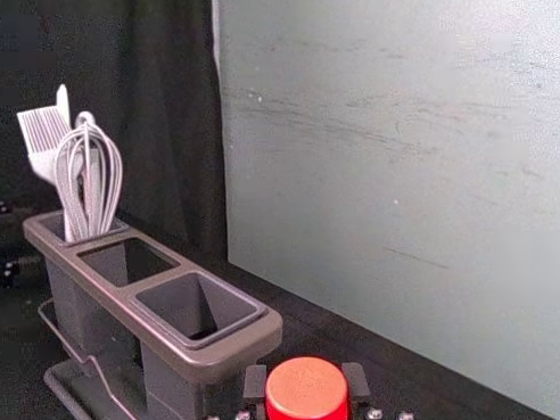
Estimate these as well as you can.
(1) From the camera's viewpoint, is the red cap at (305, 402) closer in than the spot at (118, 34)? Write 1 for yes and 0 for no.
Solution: 1
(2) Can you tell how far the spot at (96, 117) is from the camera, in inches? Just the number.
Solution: 35.1
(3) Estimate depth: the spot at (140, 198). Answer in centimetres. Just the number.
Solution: 100.4
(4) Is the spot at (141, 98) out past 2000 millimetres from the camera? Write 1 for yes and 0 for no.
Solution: 0
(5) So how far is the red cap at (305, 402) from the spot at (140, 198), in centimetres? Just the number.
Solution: 92.8
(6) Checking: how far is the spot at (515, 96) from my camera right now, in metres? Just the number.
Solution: 0.611
